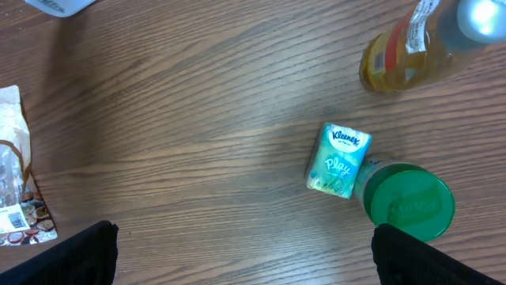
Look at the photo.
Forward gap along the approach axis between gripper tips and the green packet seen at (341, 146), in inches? Moving straight along its axis, the tool tip reaches the level of the green packet seen at (341, 146) after 6.8 inches.
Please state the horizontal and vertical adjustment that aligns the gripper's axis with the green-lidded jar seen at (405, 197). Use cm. To line the gripper up with the green-lidded jar seen at (405, 197) in its own frame, it should move 12.9 centimeters right and 6.0 centimeters down.
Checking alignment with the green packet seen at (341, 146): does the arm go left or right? With respect to the fingers, the green packet seen at (341, 146) is located on the right.
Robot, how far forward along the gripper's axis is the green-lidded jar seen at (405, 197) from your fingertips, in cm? Only counting the approach direction, the green-lidded jar seen at (405, 197) is forward of the fingertip plane by 10.4 centimeters.
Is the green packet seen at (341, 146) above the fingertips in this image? Yes.
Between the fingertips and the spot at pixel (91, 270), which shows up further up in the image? The fingertips are further up in the image.
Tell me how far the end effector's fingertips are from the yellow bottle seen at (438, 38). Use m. The Euclidean distance from the gripper fingertips to the yellow bottle seen at (438, 38) is 0.153 meters.
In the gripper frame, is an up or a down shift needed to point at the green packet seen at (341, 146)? In gripper coordinates, the vertical direction toward the green packet seen at (341, 146) is down.
